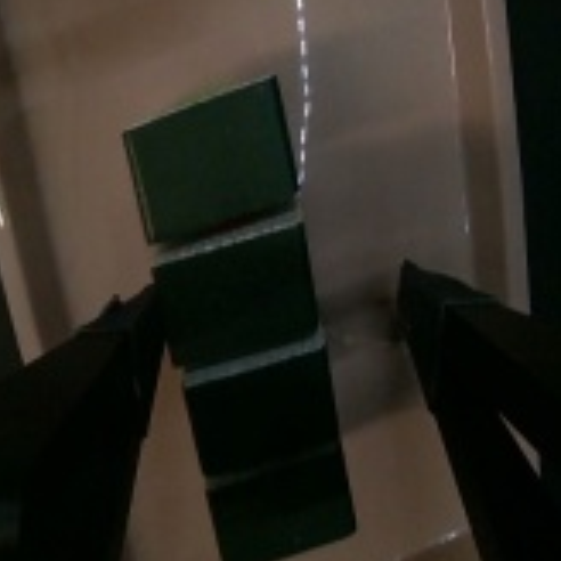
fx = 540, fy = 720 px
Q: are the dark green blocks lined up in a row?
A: yes, the dark green blocks are lined up in a row.
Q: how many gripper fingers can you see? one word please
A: two
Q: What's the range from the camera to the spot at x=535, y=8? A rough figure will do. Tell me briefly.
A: It's about 16 cm away.
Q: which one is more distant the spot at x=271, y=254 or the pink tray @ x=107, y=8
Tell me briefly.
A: I think the pink tray @ x=107, y=8.
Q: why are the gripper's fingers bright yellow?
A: they aren't yellow, the gripper's fingers are black.
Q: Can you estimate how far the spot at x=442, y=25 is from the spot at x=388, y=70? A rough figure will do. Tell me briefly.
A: Approximately 2 cm.
